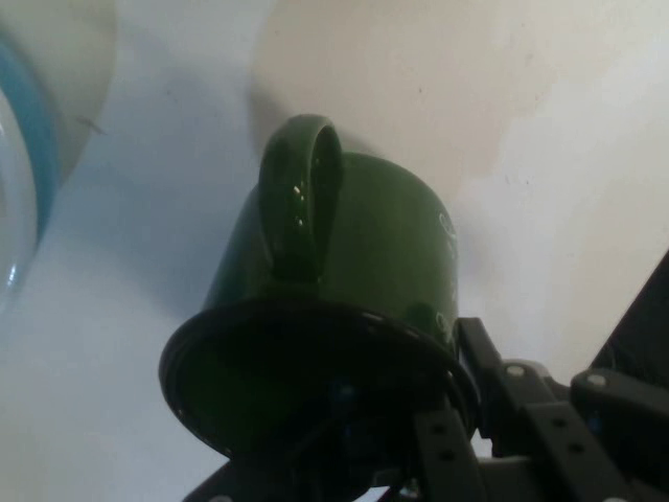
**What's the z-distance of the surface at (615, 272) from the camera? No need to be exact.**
roughly 264 mm

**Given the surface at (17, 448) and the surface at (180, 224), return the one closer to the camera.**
the surface at (180, 224)

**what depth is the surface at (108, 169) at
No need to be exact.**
roughly 259 mm

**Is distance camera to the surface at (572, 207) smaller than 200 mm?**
no

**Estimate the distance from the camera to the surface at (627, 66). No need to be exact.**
roughly 233 mm

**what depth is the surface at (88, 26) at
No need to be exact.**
roughly 239 mm

